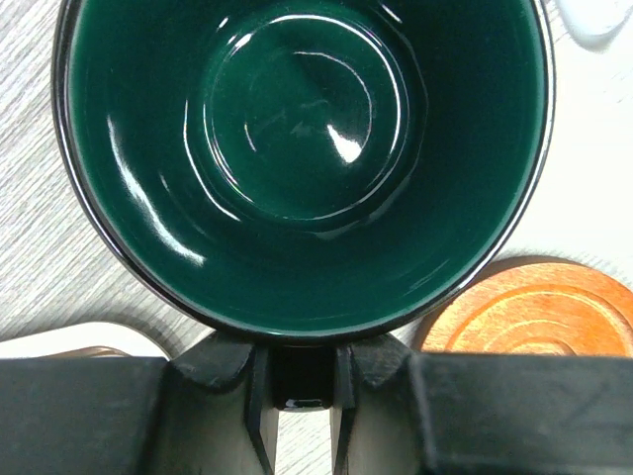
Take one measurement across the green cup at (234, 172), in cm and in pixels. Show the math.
Real size ≈ 9.8 cm
Edge pixels: (69, 172), (539, 172)
Size in the image = 539 − 69 = 470 px
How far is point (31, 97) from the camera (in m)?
0.185
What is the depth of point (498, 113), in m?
0.102
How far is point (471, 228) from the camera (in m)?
0.100
